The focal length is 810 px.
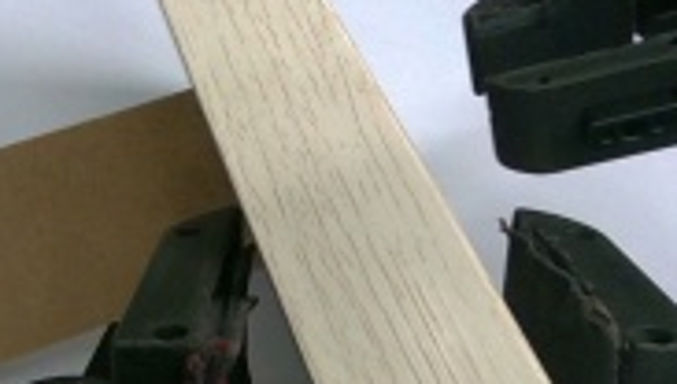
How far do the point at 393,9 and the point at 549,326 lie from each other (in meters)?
0.392

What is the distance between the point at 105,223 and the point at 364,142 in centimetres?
16.1

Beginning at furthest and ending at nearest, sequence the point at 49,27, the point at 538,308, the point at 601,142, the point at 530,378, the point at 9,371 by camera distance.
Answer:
the point at 49,27 → the point at 9,371 → the point at 601,142 → the point at 538,308 → the point at 530,378

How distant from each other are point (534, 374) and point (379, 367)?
0.047ft

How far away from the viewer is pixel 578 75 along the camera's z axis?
6.53 inches

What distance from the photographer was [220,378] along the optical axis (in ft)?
0.254

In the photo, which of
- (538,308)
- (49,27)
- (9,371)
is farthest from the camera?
(49,27)

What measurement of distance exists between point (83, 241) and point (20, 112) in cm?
12.2

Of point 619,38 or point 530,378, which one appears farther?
point 619,38

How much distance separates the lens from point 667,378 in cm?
7.6

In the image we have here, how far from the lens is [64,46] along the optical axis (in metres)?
0.366

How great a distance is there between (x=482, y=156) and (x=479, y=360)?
329 mm

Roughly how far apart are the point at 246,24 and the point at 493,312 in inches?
1.95

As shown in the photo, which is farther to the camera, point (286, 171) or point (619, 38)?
point (619, 38)

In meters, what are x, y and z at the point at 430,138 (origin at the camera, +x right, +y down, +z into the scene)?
(0.044, -0.025, 0.396)

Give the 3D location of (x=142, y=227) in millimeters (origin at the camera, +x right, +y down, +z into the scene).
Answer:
(-58, 11, 235)

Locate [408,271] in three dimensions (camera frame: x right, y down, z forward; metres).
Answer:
(0.007, 0.008, 0.080)

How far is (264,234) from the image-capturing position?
0.083 m

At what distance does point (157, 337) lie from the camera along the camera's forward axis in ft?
0.253

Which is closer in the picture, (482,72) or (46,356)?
(482,72)

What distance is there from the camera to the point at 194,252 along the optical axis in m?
0.094

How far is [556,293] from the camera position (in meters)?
0.093

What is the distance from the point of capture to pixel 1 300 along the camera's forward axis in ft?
0.749
